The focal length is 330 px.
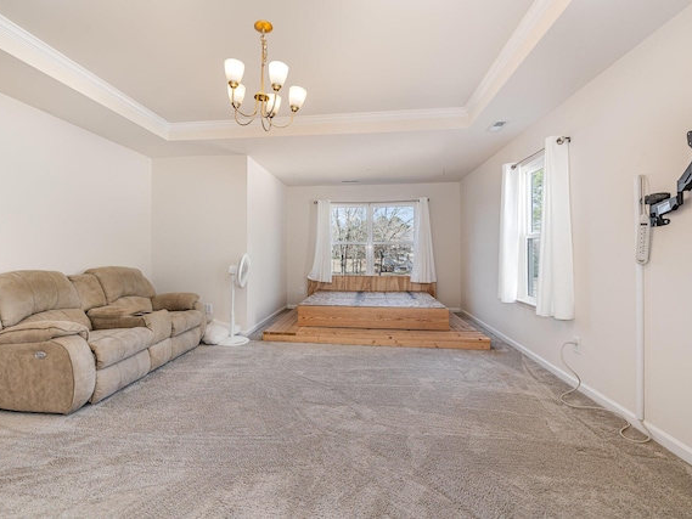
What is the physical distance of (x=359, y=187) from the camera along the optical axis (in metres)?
6.27

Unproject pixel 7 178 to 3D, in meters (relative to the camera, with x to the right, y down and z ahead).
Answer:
(-2.82, -0.68, 2.61)

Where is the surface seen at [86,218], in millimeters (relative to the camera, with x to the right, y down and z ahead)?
(-2775, -441, 3397)

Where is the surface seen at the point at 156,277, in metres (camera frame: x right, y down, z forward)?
(-2.61, 0.25, 4.39)

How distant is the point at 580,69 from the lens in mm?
2408

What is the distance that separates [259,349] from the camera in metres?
3.77

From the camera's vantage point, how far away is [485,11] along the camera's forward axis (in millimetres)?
2052

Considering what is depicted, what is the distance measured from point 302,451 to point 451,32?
111 inches

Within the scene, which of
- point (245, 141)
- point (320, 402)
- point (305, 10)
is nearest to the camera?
point (305, 10)

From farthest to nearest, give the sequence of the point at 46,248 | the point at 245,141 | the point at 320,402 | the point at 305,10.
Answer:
the point at 245,141 → the point at 46,248 → the point at 320,402 → the point at 305,10

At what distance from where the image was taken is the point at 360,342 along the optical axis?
3995 millimetres

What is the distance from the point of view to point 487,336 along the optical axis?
4306 millimetres

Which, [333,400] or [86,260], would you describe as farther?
[86,260]

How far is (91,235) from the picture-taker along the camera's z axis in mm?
3469

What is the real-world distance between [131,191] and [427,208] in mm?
4636

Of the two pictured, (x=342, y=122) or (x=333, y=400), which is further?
(x=342, y=122)

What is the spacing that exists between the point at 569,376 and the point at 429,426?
58.7 inches

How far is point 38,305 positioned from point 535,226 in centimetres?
470

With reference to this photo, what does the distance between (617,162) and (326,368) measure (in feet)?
9.18

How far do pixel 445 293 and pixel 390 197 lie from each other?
2.06 m

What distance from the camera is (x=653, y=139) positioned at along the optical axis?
2.04m

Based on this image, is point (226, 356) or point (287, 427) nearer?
point (287, 427)

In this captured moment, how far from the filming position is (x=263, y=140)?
3707mm
